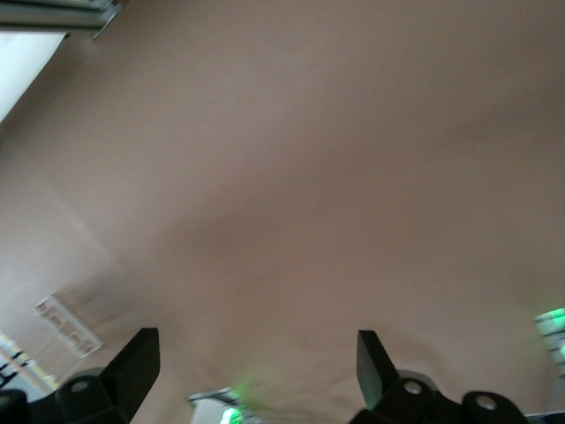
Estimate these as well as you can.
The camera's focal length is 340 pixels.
**What's the camera's distance to the spot at <365, 19>? Use millimeters. Roughly is fine.**
513

**What's the camera's distance to the spot at <225, 48>? Use millimeters. Roughly is fine.**
590

**What's the camera's distance to the spot at <278, 34>? Use millimeters. Roughly is fine.**
556

**What's the camera's distance to the spot at <205, 147>? Use millimeters. Roughly is fine.**
688

**What's the camera's distance to the spot at <95, 195>? Use millimeters. Roughly is fine.**
835

**What's the camera's distance to the spot at <139, 312>? Use millimeters. Roughly is fine.**
992

**How far away does the spot at <487, 335> sit from the point where this was shot? Use millimeters. Roughly is fine.**
697

